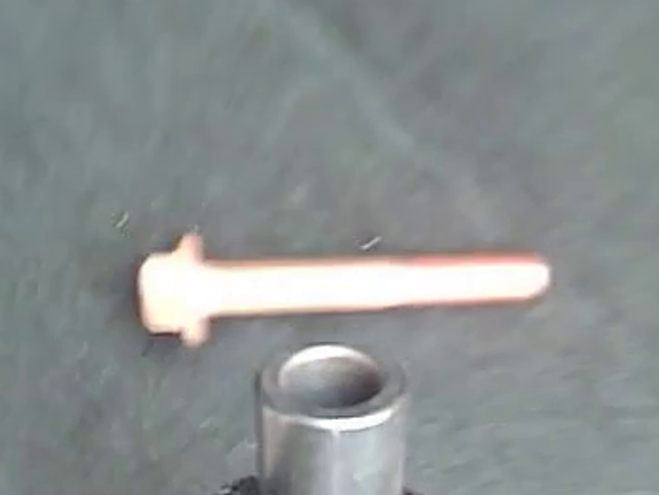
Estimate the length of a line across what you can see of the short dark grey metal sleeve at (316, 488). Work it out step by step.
True size ≈ 1.8 cm
Opposite edges: (259, 488), (401, 488)
Apparent size = 401 - 259 = 142 px
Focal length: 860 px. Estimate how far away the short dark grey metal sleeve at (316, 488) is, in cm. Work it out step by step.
Distance = focal length * true size / apparent size = 860 * 1.8 / 142 = 10.9 cm
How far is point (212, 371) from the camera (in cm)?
18.6
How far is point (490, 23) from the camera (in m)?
0.157
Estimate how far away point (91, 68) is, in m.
0.158
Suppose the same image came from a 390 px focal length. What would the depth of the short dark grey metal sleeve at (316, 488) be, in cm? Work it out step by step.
Distance = focal length * true size / apparent size = 390 * 1.8 / 142 = 4.9 cm
